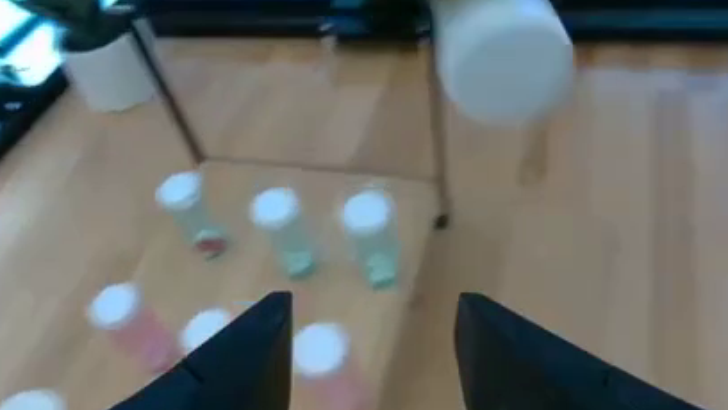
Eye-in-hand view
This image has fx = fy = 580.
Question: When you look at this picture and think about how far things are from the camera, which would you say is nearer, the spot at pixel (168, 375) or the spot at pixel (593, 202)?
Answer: That would be the spot at pixel (168, 375).

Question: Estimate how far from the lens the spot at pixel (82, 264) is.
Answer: 473 mm, roughly.

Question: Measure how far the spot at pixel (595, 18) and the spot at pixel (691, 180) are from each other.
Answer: Estimated: 207 mm.

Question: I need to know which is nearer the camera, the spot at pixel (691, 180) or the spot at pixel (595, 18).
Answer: Going with the spot at pixel (691, 180).

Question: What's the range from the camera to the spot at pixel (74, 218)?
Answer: Depth: 515 mm.

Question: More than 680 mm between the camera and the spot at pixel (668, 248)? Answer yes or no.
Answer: No.

